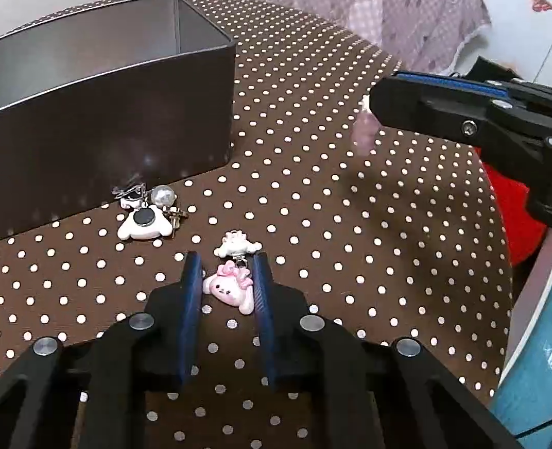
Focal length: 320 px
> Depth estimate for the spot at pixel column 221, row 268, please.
approximately 12.7 cm
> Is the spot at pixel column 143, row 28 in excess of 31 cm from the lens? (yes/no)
no
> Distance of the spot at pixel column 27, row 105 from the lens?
approximately 7.8 cm
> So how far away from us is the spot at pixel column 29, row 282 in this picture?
approximately 10.6 cm
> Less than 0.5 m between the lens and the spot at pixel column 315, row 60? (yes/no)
yes
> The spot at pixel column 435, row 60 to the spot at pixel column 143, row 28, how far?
approximately 106.8 cm
